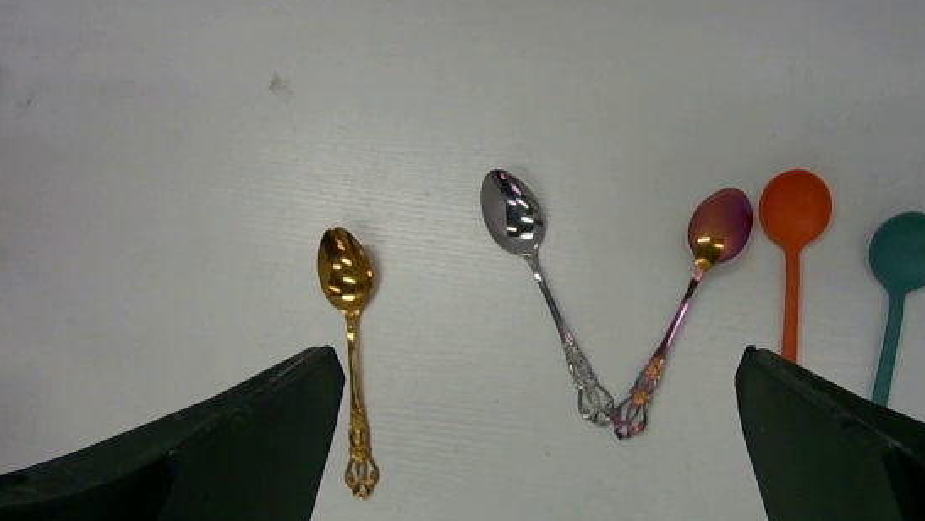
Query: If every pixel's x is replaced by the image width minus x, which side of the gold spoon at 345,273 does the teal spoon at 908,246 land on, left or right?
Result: left
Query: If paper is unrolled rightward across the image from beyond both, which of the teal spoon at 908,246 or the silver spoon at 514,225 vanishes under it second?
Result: the teal spoon
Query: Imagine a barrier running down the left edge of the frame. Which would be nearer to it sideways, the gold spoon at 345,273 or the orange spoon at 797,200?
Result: the gold spoon
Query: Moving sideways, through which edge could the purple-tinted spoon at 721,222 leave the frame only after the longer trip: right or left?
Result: left
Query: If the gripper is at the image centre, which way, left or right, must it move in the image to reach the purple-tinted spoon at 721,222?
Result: right
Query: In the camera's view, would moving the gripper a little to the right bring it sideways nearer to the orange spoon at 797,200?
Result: yes
